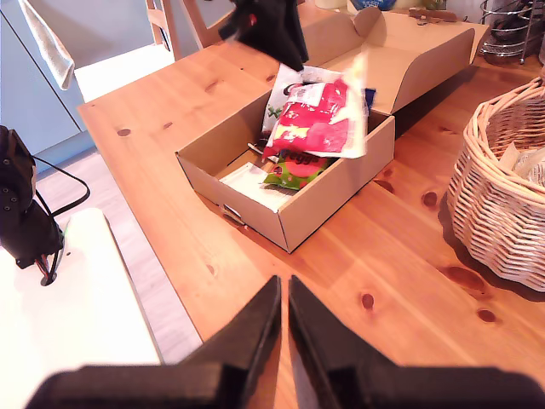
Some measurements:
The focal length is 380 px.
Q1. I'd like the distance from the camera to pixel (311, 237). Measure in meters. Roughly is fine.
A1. 0.45 meters.

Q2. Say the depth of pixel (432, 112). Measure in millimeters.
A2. 564 millimeters.

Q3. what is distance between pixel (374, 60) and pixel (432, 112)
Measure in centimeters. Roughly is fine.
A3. 13 centimeters.

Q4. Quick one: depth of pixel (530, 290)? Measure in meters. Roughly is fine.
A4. 0.35 meters.

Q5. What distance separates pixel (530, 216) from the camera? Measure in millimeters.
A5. 291 millimeters.

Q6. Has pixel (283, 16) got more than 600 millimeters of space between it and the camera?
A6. No.

